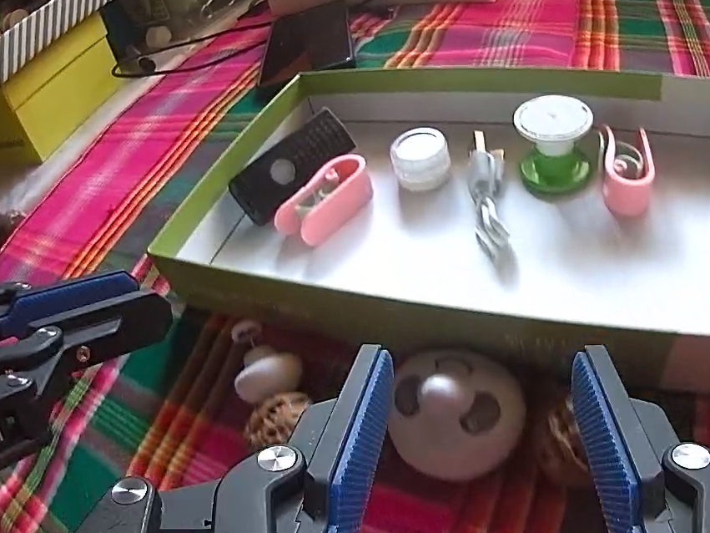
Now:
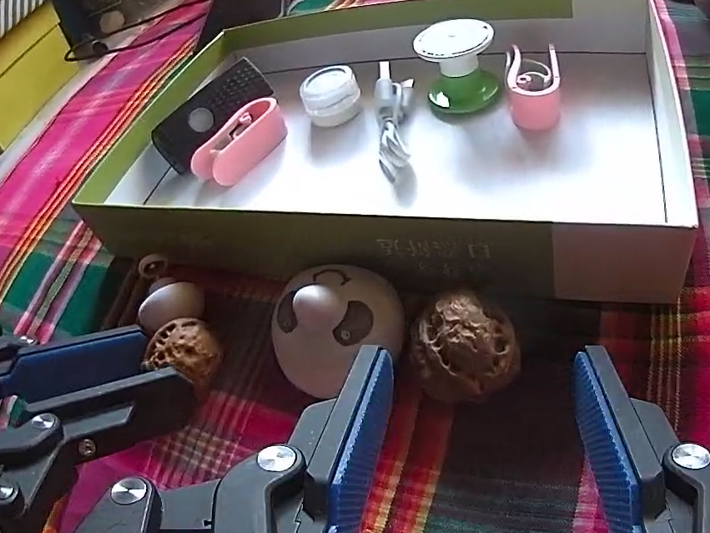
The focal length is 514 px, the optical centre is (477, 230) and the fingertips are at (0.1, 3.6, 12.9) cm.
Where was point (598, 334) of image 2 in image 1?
[694, 424]
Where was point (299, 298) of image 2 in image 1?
[428, 388]
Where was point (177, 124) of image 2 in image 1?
[257, 173]
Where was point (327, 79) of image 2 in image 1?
[419, 144]
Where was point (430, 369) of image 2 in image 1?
[558, 460]
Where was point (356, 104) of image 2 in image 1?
[447, 171]
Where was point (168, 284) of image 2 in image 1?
[269, 355]
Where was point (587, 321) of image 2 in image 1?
[686, 412]
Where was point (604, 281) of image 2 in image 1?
[704, 378]
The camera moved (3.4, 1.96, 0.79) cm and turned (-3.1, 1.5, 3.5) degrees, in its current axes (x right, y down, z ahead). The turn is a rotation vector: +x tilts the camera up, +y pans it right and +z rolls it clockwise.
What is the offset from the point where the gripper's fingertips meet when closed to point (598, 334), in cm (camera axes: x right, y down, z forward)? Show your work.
Same point in image 1: (694, 424)
Lens distortion: too large to triangulate
Depth ≈ 14.3 cm
Right of the camera ≈ 3.5 cm
Down from the camera ≈ 3.0 cm
From the fingertips = (right, down, depth) - fingertips = (3.5, 3.0, 14.3) - (0.1, 3.6, 12.9) = (3.4, -0.6, 1.4) cm
Is that point where the fingertips would close? maybe
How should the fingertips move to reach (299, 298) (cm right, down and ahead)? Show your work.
Same point in image 1: (428, 388)
Lens distortion: small
With the camera's turn undone = (428, 388) rotated by (3.1, -1.5, -3.5) degrees = (424, 361)
Parallax in x = 424 - 299 = 125 px
Pixels from centre = 424 - 477 = -53 px
Depth = (focal length × move right - pixels from centre × move ahead) / parallax = (514 × 3.4 - (-53) × 0.79) / 125 = (1747.6 - (-41.87)) / 125 = 1789.47 / 125 = 14.3 cm
Right of the camera ≈ -5.2 cm
Down from the camera ≈ 2.0 cm
From the fingertips = (right, down, depth) - fingertips = (-5.2, 2.0, 14.3) - (0.1, 3.6, 12.9) = (-5.3, -1.6, 1.4) cm
Is that point where the fingertips would close? no
